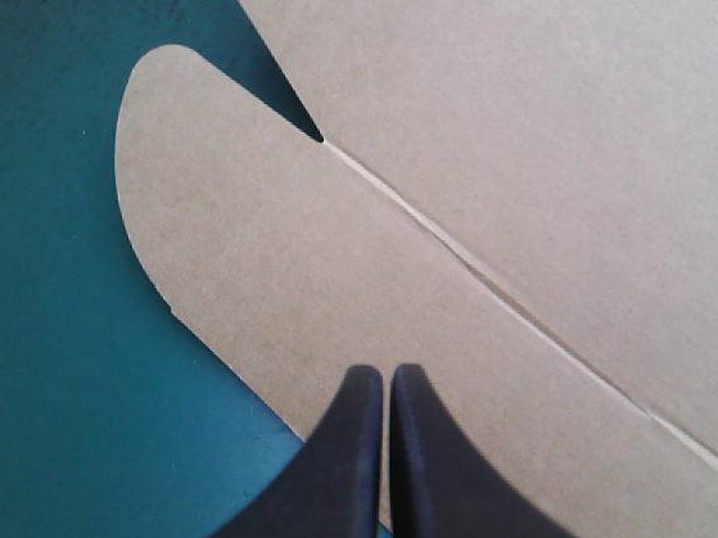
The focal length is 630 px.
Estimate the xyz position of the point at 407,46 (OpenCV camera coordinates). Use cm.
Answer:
(2.5, -11.2, 31.6)

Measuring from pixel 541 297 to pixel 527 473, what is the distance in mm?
72

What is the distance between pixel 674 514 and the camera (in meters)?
0.242

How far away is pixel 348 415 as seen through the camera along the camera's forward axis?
98mm

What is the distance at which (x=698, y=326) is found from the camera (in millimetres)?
264

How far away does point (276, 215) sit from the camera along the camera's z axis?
0.970ft

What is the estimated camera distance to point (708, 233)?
10.87 inches

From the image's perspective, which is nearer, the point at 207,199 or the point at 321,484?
the point at 321,484

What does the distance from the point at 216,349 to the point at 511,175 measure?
6.10 inches

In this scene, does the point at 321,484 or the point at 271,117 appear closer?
the point at 321,484

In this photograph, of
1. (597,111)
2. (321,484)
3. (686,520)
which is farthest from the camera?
(597,111)

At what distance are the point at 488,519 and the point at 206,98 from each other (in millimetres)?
289

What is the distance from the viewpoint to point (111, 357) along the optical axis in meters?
0.282

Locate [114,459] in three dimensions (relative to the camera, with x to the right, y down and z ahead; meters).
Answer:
(-0.100, 0.077, 0.268)

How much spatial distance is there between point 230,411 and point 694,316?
198mm

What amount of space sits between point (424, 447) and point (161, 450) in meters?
0.205

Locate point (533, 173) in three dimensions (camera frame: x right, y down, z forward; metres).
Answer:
(0.081, -0.044, 0.292)

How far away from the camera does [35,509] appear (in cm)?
26.4

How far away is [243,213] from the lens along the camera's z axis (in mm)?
297

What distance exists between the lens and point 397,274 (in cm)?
28.1

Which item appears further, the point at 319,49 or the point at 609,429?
the point at 319,49

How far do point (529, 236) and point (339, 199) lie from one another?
89mm

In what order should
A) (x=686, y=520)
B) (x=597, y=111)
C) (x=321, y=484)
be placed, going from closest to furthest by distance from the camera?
(x=321, y=484) < (x=686, y=520) < (x=597, y=111)
